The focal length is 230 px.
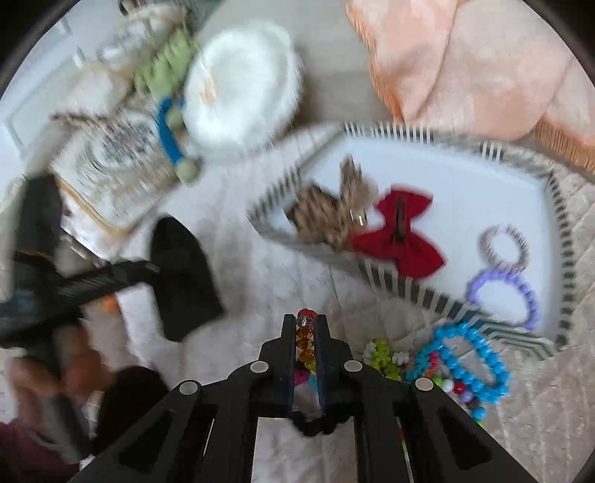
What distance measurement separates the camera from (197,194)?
455 mm

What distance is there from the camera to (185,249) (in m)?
0.175

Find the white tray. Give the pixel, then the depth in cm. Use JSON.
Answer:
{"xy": [462, 179], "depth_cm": 21.3}

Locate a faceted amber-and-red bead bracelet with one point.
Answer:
(305, 339)

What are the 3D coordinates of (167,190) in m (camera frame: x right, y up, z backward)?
(-0.375, 0.208, -0.551)

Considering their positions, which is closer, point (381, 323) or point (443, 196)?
point (381, 323)

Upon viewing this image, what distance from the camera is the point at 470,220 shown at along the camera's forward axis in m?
0.182

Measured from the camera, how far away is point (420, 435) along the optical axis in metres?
0.044

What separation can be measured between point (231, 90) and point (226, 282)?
40.6 cm

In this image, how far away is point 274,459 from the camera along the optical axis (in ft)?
0.418

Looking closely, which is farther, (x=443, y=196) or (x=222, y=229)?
(x=222, y=229)

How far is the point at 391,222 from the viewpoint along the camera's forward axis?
7.80 inches

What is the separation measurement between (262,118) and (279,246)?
30.3 cm

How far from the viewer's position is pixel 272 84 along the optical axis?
34.0 cm

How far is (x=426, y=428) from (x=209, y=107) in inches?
23.98

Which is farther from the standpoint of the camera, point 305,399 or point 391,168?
point 391,168

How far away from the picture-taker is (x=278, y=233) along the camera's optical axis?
0.737ft

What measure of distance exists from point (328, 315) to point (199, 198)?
14.96 inches

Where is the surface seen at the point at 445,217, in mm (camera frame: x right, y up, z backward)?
(148, 47, -196)
